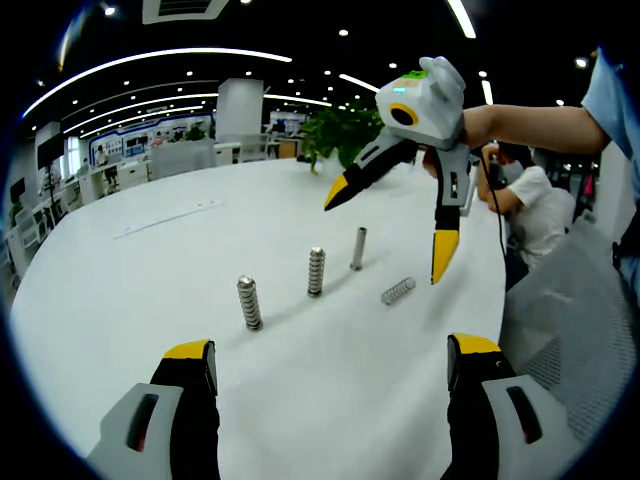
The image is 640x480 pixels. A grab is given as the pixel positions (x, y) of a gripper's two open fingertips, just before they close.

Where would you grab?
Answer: [[301, 286], [330, 262]]

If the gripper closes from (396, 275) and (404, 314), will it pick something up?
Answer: No

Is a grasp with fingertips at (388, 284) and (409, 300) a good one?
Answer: Yes

